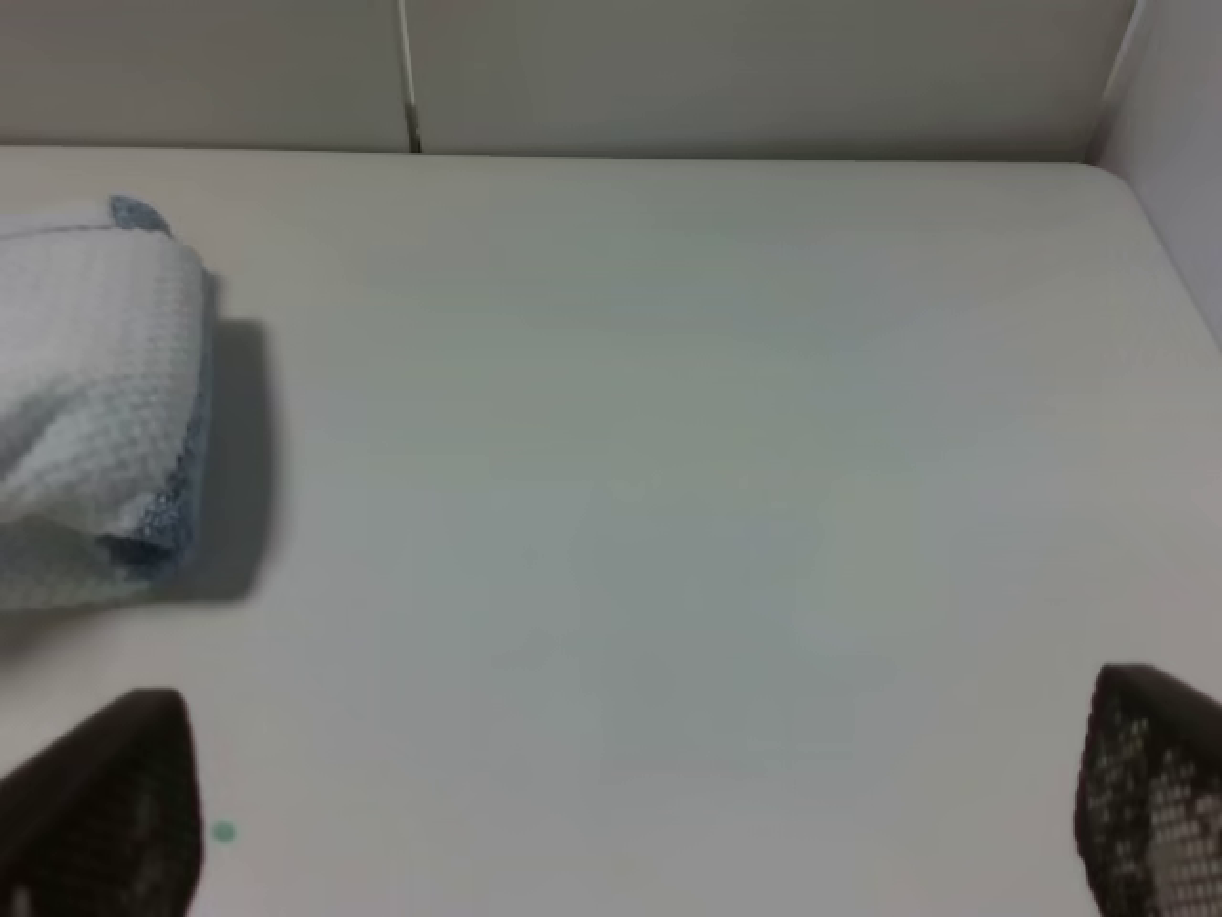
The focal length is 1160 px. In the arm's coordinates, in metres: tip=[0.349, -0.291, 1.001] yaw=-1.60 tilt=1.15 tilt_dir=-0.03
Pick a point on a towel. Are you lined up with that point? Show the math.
Towel: pixel (88, 390)
Spot straight below the gripper: below the picture
Offset right in the picture ≈ -0.183 m
Offset up in the picture ≈ 0.254 m
Picture right, in the arm's axes = (cos(yaw), sin(yaw)) = (cos(-1.60), sin(-1.60)) = (-0.029, -1.000)
Picture up, in the arm's axes = (-sin(yaw), cos(yaw)) = (1.000, -0.029)
Move = offset right × picture right + offset up × picture up = -0.183 × (-0.029, -1.000) + 0.254 × (1.000, -0.029) = (0.259, 0.176) m
Target = tip + move = (0.349, -0.291) + (0.259, 0.176) = (0.608, -0.115) m
Distance to move = √(0.259² + 0.176²) = 0.313 m
Lined up (within 0.02 m)? 0.313 ≥ 0.02, so no
